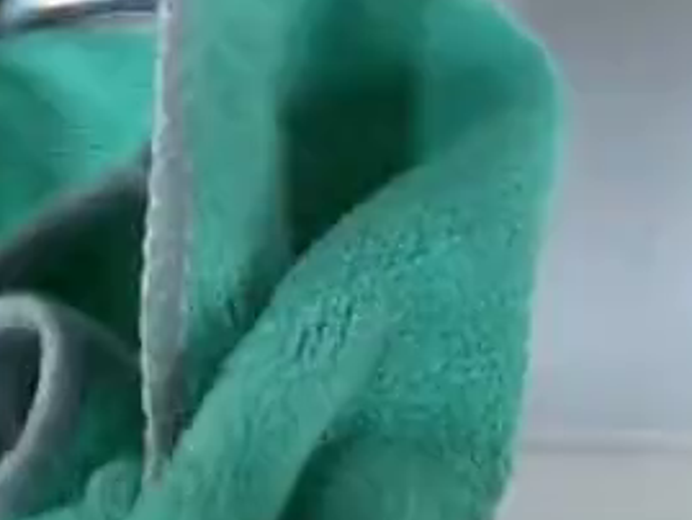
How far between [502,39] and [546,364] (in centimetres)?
18.5

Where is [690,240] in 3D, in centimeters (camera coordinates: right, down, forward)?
(9.7, -0.6, 28.8)

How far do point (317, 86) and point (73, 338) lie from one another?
54 mm

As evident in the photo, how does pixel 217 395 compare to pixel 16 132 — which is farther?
pixel 16 132

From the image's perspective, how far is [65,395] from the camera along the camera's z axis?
15.0 cm

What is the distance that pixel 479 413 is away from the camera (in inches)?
5.12

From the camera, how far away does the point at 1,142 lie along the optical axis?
258mm

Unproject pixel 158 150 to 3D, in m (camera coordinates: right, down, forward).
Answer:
(-0.026, -0.015, 0.135)

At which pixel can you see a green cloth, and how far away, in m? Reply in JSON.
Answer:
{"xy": [327, 341], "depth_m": 0.124}

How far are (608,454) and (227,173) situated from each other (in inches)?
8.99

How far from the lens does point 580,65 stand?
0.858 ft

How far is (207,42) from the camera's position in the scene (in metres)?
0.134

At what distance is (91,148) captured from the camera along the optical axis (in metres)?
0.262

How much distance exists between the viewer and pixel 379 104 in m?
0.148

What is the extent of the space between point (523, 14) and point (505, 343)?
14.3 cm

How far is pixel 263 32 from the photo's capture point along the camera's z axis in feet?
0.456

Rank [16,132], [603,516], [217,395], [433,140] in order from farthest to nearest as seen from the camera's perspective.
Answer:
1. [603,516]
2. [16,132]
3. [433,140]
4. [217,395]

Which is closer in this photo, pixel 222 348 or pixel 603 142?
pixel 222 348
